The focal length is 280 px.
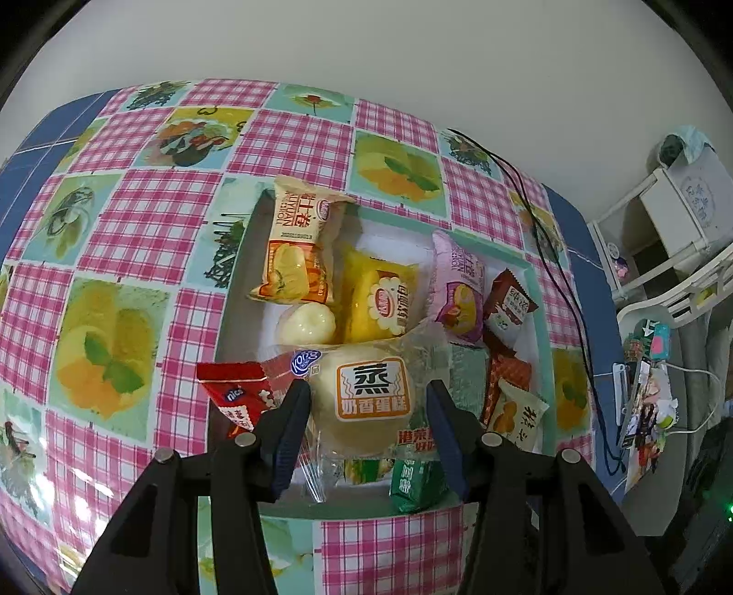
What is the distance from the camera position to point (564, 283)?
13.61 inches

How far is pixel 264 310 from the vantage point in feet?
0.643

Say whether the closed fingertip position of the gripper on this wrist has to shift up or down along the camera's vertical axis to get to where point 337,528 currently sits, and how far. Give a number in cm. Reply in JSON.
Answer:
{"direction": "down", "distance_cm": 11.9}

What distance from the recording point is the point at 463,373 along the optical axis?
0.201 m

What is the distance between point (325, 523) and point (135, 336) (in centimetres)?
19.4

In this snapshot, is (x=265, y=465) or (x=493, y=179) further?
(x=493, y=179)

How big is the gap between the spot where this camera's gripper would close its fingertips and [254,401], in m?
0.057

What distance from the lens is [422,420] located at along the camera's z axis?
4.41 inches

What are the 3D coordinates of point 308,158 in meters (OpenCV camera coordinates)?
(-0.059, -0.162, 0.256)

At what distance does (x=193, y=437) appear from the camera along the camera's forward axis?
0.151 metres

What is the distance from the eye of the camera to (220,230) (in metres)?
0.208

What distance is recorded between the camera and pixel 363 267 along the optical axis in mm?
193

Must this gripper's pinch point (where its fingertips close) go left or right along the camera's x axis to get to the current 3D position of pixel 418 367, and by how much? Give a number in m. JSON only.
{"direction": "right", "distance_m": 0.024}

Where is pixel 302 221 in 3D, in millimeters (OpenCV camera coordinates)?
(-43, -63, 181)

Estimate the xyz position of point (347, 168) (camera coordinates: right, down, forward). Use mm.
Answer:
(-19, -154, 268)

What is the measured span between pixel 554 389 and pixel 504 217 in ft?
0.759

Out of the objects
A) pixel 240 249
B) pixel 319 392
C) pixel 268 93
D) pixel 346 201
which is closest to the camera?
pixel 319 392

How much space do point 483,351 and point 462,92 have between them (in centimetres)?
39.6

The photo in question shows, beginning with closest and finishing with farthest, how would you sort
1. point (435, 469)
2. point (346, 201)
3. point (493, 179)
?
point (435, 469) → point (346, 201) → point (493, 179)

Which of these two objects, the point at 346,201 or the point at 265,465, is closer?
the point at 265,465

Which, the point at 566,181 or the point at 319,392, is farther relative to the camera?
the point at 566,181

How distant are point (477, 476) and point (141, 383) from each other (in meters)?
0.208

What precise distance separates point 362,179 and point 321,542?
327 millimetres

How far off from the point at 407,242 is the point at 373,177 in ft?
0.285

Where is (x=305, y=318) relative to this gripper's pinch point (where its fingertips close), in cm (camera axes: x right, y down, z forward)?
(-3.6, -3.2, 3.7)

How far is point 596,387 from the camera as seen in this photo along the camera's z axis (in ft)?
1.007

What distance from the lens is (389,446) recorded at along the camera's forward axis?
0.109 m
